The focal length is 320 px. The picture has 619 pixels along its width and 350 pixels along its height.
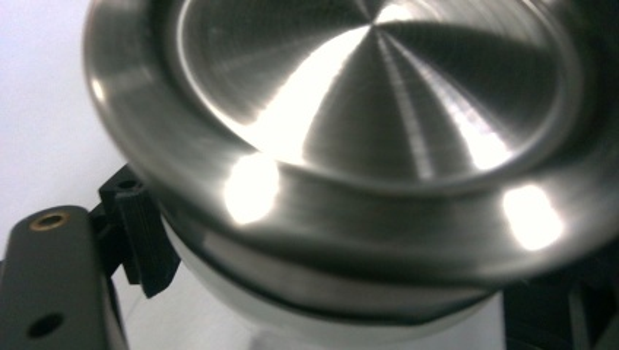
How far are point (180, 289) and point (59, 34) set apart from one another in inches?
10.50

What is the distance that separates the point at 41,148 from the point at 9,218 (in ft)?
0.173

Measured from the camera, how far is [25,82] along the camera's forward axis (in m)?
0.246

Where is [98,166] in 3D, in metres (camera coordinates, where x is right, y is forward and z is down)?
(-0.142, 0.212, -0.006)

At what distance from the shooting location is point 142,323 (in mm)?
164

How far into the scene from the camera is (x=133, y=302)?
0.169 meters

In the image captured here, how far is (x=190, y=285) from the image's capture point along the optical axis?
6.97 inches

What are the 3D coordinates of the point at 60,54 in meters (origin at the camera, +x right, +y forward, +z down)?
(-0.212, 0.268, -0.103)

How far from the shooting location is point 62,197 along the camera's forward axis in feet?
0.646

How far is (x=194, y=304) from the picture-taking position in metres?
0.172

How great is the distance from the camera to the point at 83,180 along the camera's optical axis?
0.205 metres

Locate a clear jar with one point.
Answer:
(307, 321)

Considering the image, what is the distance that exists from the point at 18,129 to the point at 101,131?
0.055 metres

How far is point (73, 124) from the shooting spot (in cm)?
22.9
